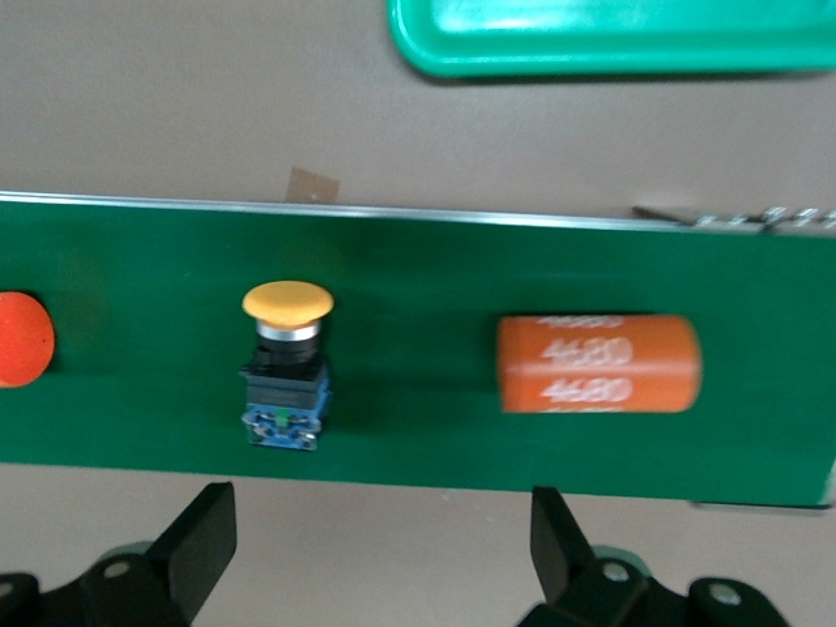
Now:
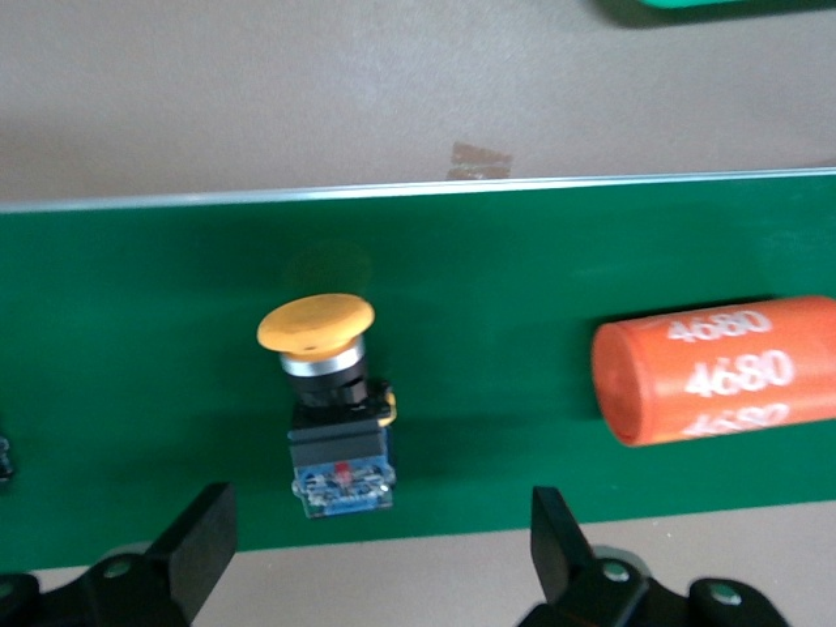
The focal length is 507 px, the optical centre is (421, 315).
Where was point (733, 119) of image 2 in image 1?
[529, 167]
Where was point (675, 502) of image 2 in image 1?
[426, 479]
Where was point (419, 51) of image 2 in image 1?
[262, 92]
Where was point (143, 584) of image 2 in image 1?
on the gripper
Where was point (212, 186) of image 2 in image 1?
[102, 184]
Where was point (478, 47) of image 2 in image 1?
[310, 92]
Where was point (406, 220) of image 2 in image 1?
[197, 229]
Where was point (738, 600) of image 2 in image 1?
on the gripper
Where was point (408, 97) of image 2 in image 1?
[253, 127]
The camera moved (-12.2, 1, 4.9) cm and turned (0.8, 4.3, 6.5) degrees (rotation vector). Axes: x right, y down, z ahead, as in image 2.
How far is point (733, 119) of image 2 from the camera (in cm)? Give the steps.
Same point in image 1: (529, 167)
Lens distortion: small
With the camera's turn undone = (529, 167) rotated by (-0.8, -4.3, -6.5) degrees = (473, 167)
Shift in x = 473 - 733 = -260 px
Pixels from centre = 473 - 421 = 52 px
Depth = (focal length * move right - pixels from centre * move ahead) / shift = (507 * (-12.2) - 52 * 4.9) / (-260) = (-6185.4 - 254.8) / (-260) = -6440.2 / (-260) = 24.8 cm
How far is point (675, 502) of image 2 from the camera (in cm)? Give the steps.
Same point in image 1: (426, 479)
Lens distortion: small
With the camera's turn undone = (426, 479) rotated by (-0.8, -4.3, -6.5) degrees = (407, 487)
Shift in x = 407 - 675 = -268 px
Pixels from centre = 407 - 421 = -14 px
Depth = (focal length * move right - pixels from centre * move ahead) / shift = (507 * (-12.2) - (-14) * 4.9) / (-268) = (-6185.4 - (-68.6)) / (-268) = -6116.8 / (-268) = 22.8 cm
